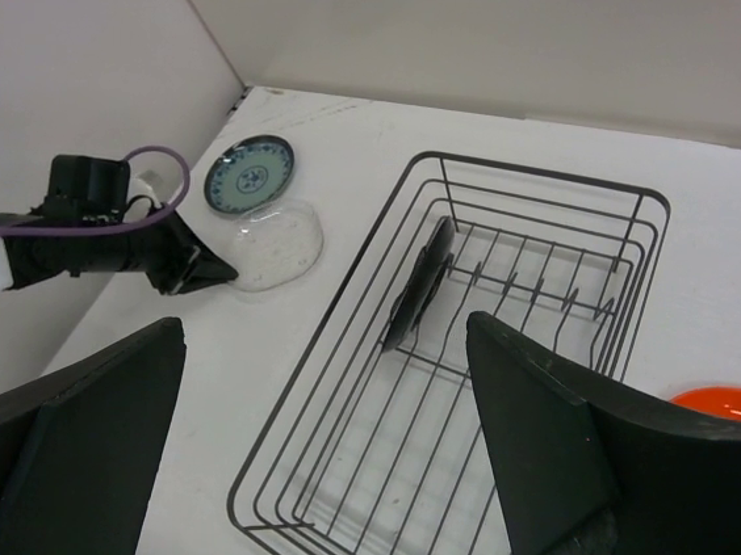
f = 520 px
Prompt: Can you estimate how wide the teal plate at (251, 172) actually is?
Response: 14.7 cm, roughly.

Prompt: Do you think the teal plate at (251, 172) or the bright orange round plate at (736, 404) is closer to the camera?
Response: The closer one is the bright orange round plate.

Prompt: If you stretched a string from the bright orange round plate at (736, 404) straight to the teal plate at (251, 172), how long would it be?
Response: My estimate is 64.6 cm.

